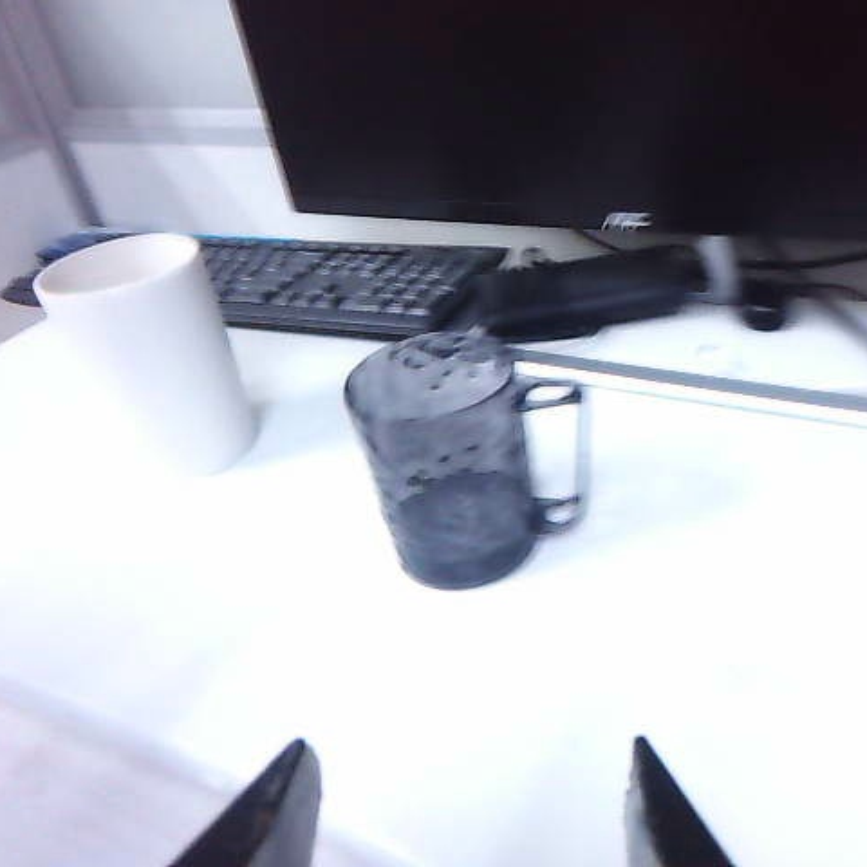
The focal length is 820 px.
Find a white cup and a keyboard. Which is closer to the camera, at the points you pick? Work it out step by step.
White cup: pixel (132, 306), depth: about 42.0 cm
Keyboard: pixel (320, 288), depth: about 67.9 cm
Comparison: 42.0 < 67.9
Answer: white cup
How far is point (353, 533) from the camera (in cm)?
44.3
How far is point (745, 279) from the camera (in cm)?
58.6
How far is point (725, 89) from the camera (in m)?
0.439
